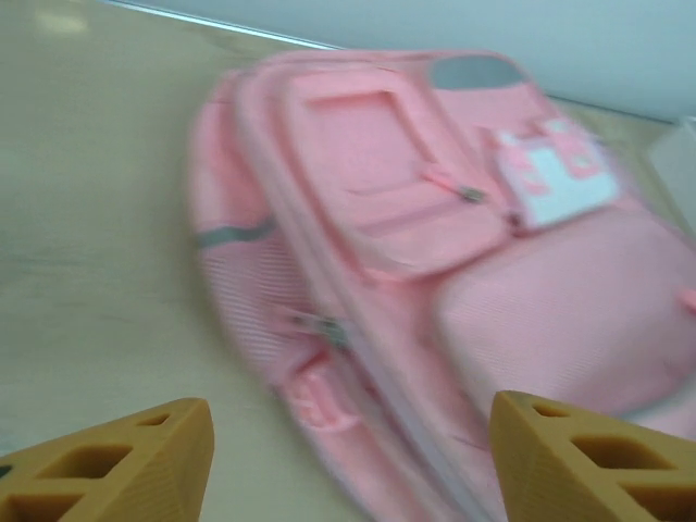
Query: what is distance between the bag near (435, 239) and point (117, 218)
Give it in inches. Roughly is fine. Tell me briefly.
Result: 8in or so.
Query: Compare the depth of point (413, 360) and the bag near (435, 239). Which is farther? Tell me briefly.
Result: Probably the bag near (435, 239).
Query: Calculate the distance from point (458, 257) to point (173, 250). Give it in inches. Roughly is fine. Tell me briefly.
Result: 7in
